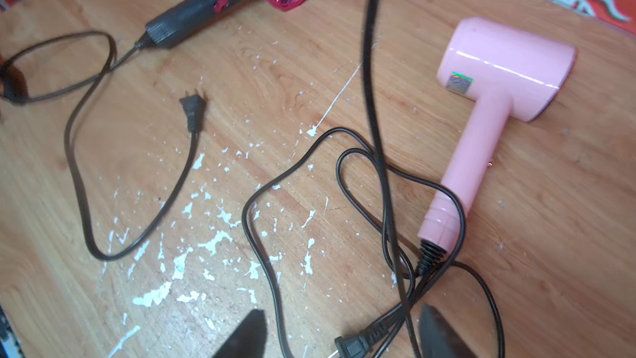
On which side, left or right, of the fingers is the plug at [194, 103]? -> left
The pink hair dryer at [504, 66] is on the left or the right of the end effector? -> right
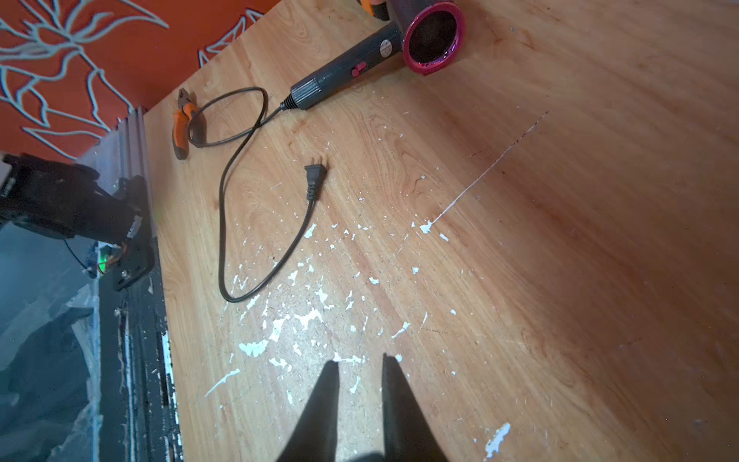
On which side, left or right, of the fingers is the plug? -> left
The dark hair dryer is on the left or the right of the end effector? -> right
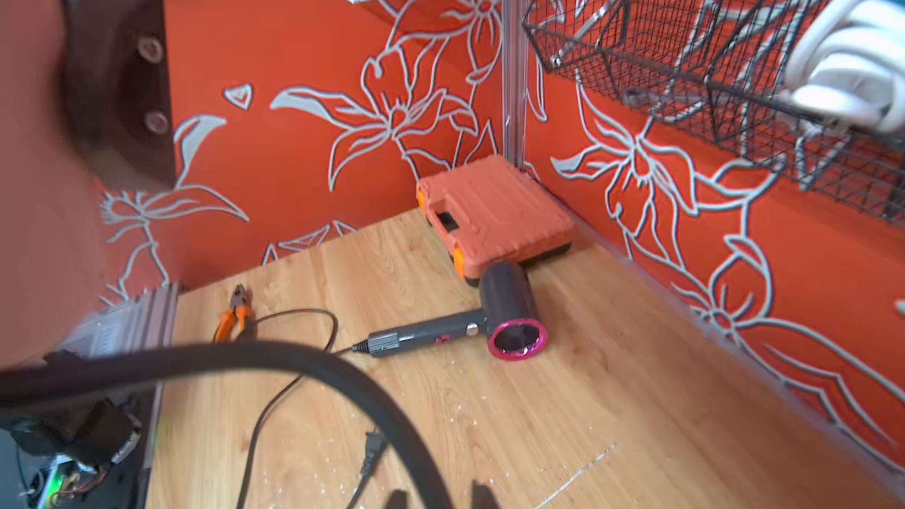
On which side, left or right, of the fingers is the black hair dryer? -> right
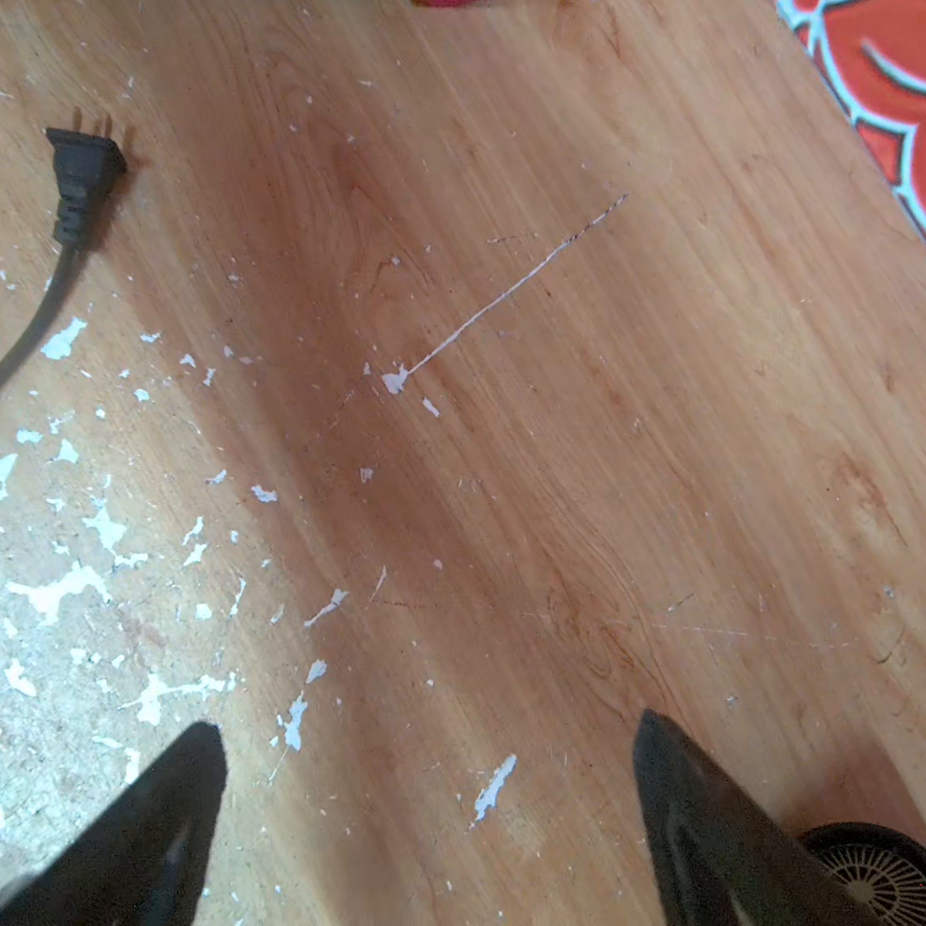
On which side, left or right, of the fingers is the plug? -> left
